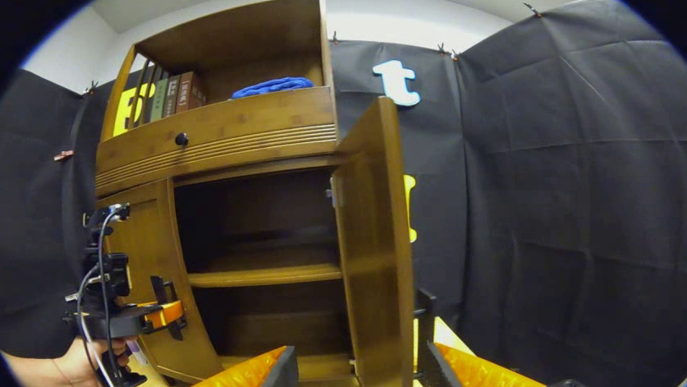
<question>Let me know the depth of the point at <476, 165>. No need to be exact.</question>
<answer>1.04 m.</answer>
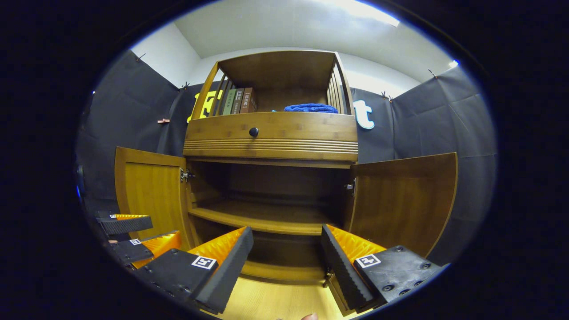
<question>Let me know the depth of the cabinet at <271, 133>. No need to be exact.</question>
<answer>0.36 m.</answer>
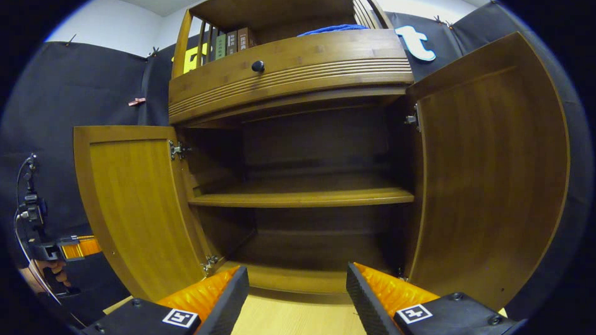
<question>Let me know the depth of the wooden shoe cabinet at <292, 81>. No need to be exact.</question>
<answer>0.33 m.</answer>
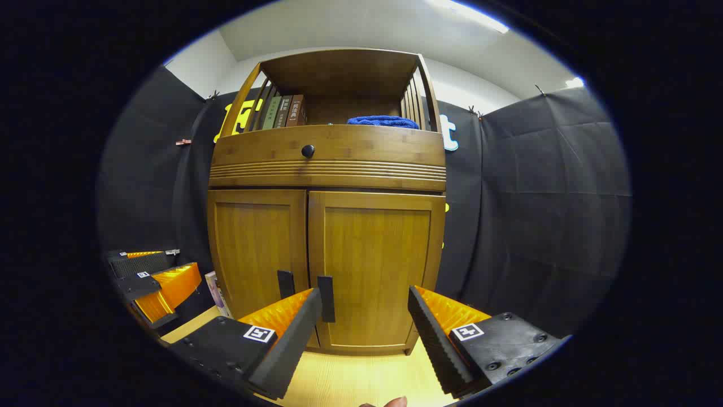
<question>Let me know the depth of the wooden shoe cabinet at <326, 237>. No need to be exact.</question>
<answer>0.32 m.</answer>
